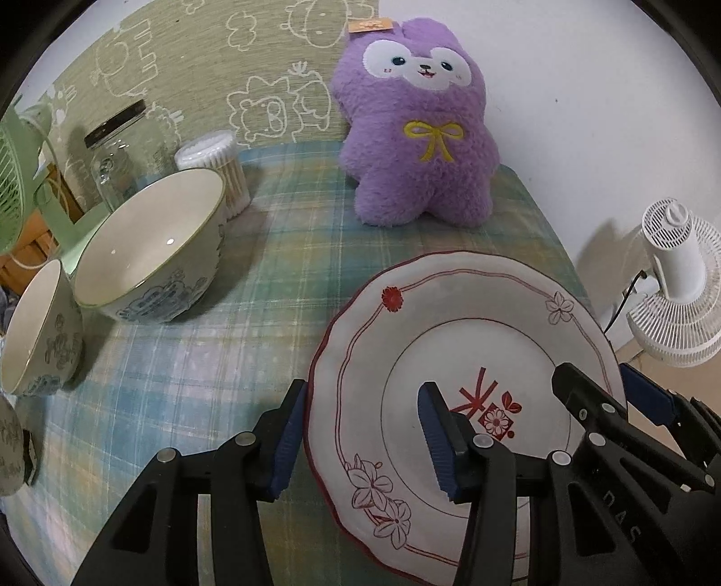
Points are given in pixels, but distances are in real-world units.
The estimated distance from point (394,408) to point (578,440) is 0.11m.
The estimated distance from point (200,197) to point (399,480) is 0.21m.
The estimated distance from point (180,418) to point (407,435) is 0.13m.
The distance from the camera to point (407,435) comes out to 0.13m.
